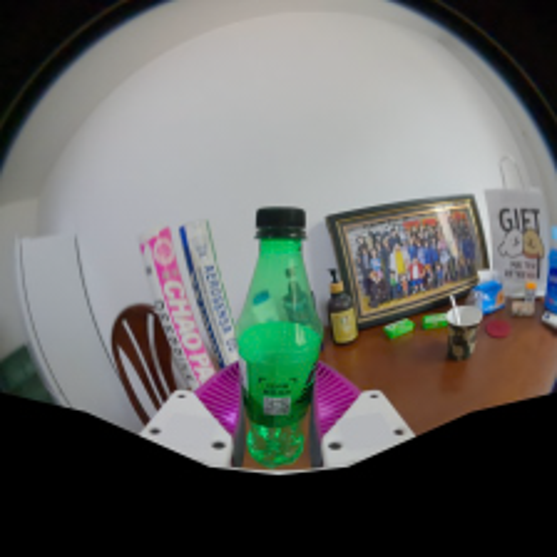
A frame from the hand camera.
Looking through the camera, the point at 433,249 is about 22.4in away.
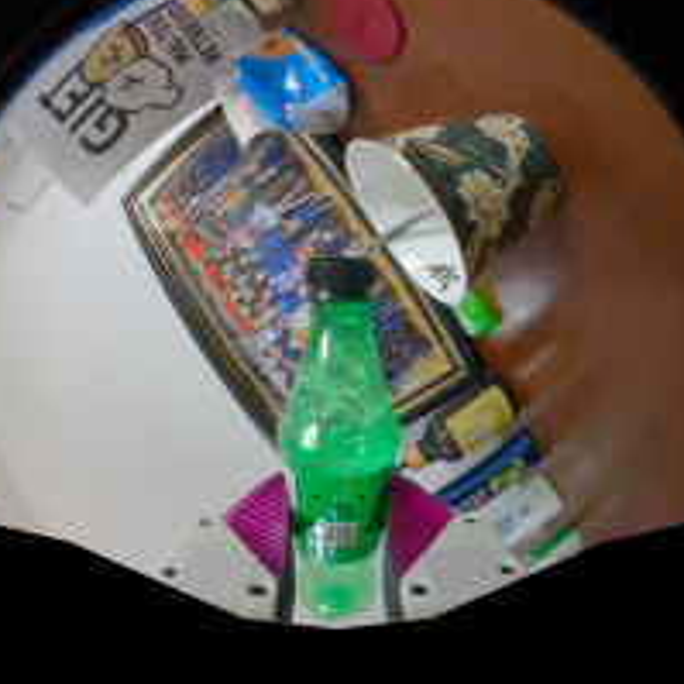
Looking through the camera, the point at 448,317 is about 15.8in away.
